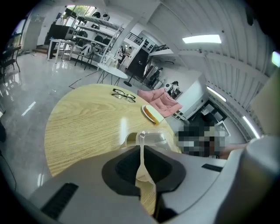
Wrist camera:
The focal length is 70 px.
From the camera, how far is the surface at [160, 86] in feet?
Answer: approx. 13.5 ft
From the camera, how far is the surface at [112, 104] in feet?
Answer: approx. 0.9 ft
Give the depth of the surface at [187, 59] relative to the camera. Answer in feet.
Answer: approx. 7.5 ft
Is the surface at [195, 106] nearer to the camera than the surface at [172, 110], or the other way round?
Answer: the surface at [172, 110]
Depth of the surface at [88, 78] from the viewer in feet?
Answer: approx. 4.6 ft
